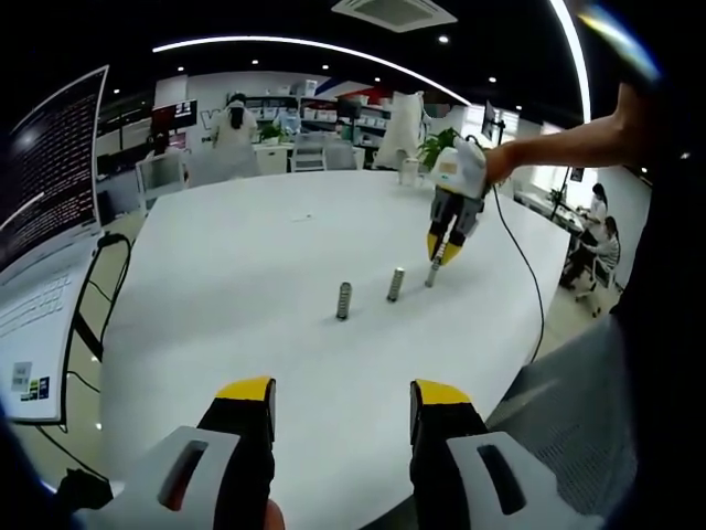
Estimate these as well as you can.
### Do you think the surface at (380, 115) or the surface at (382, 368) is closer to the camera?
surface at (382, 368)

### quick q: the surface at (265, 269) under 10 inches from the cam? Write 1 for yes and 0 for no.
0

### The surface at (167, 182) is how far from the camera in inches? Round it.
60

